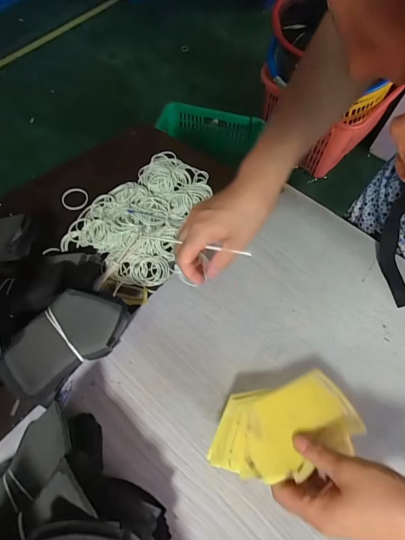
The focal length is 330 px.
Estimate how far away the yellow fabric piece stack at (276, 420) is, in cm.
35.6
